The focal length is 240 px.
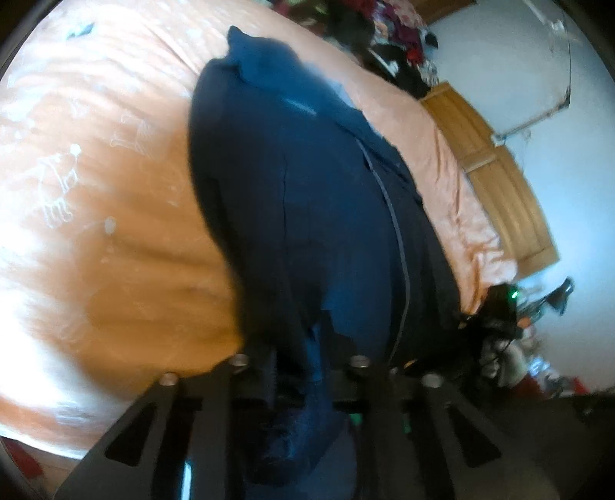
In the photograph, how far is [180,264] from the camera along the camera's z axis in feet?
0.321

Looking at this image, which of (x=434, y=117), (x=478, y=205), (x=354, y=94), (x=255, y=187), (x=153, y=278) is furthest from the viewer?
(x=434, y=117)

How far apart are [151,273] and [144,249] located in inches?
0.45

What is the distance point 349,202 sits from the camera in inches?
8.35

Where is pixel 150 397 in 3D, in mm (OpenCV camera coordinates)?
(-49, 44, 52)

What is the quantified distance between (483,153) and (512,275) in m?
0.851

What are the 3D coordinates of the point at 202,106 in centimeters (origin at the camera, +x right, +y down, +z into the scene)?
(-7.6, -10.7, 13.4)

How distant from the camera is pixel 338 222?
0.189 meters

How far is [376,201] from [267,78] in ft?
0.632

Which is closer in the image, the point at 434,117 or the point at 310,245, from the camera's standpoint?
the point at 310,245

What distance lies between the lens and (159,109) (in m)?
0.112

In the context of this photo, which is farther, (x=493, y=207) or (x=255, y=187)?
(x=493, y=207)

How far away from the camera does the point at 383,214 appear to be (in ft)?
0.839

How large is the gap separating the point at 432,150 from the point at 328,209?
1.017 metres

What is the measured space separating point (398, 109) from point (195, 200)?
3.839 ft

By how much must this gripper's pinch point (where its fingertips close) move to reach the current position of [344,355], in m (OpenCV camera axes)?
(0.014, 0.004, -0.044)

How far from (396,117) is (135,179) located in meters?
1.053

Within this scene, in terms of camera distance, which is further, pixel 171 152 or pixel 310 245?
pixel 310 245

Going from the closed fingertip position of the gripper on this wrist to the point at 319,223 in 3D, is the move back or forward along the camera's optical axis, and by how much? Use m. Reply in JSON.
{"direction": "forward", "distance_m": 0.042}

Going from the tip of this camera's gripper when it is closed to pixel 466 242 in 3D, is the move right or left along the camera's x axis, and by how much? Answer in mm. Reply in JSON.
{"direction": "right", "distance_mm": 563}

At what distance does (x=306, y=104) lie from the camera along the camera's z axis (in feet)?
0.842

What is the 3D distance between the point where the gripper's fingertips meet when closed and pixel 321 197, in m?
0.099

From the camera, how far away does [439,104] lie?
1.279 m

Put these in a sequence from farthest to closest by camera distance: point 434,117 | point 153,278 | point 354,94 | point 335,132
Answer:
point 434,117 → point 354,94 → point 335,132 → point 153,278

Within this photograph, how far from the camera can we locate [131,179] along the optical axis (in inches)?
3.52

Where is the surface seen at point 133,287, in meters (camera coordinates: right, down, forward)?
(-0.073, 0.013, 0.079)

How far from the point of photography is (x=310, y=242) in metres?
0.159
